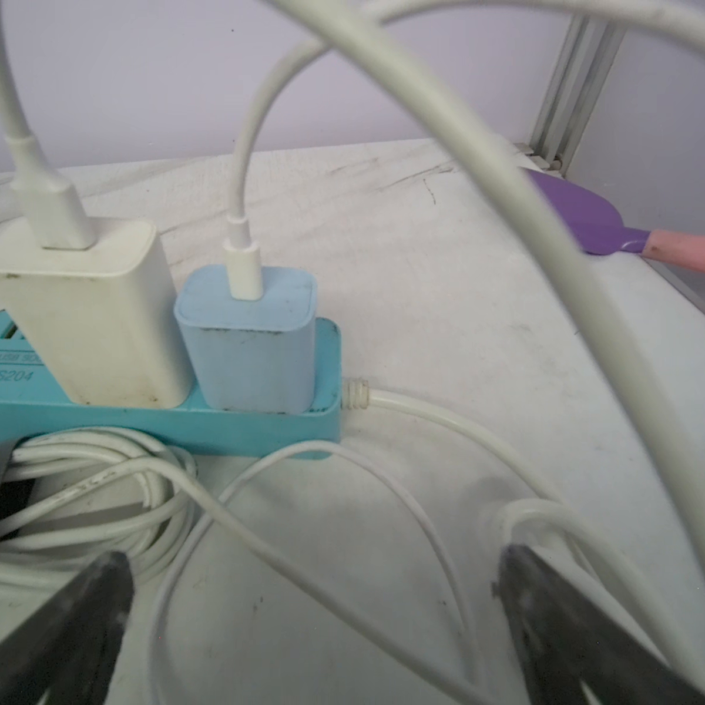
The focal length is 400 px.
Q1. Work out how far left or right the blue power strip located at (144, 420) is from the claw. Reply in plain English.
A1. Measured sideways from the fingers, the position of the blue power strip located at (144, 420) is 6.6 centimeters to the left.

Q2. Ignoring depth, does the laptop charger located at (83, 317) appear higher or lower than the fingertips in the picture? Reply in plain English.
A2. In the picture, the laptop charger located at (83, 317) appears higher than the fingertips.

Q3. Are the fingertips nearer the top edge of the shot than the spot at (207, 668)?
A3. Yes.

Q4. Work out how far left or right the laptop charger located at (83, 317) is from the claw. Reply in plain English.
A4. Measured sideways from the fingers, the position of the laptop charger located at (83, 317) is 7.1 centimeters to the left.

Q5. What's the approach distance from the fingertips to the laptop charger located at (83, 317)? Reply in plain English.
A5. The remaining forward travel before the fingers are even with the laptop charger located at (83, 317) is 4.9 centimeters.

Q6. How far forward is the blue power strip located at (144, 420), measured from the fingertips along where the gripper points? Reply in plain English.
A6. The forward distance from the fingertips along the tool axis to the blue power strip located at (144, 420) is 6.2 centimeters.

